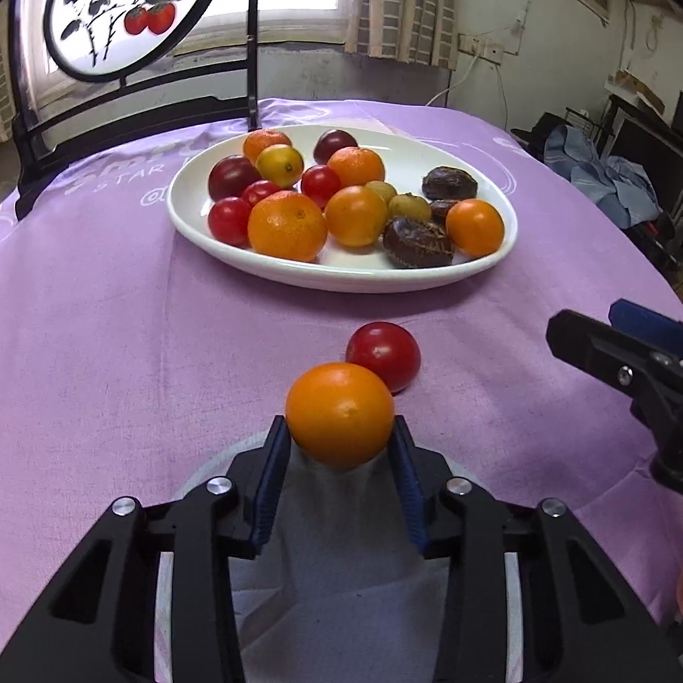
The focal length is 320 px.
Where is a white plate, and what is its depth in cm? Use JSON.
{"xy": [338, 269], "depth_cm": 13.3}
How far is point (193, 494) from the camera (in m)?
0.072
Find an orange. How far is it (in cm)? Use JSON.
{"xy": [341, 409], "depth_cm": 10.0}
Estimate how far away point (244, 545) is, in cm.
6.4
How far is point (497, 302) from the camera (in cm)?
18.3
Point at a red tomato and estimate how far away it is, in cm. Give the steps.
Position in the image: (382, 347)
Endpoints: (355, 331), (417, 373)
Size in the image = √((417 - 355)² + (373 - 331)²) = 75 px
Physical size ≈ 3.0 cm
Distance from the camera = focal length · physical size / size in the image = 320 · 3.0 / 75 = 12.8 cm
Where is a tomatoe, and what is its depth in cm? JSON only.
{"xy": [320, 181], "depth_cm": 19.7}
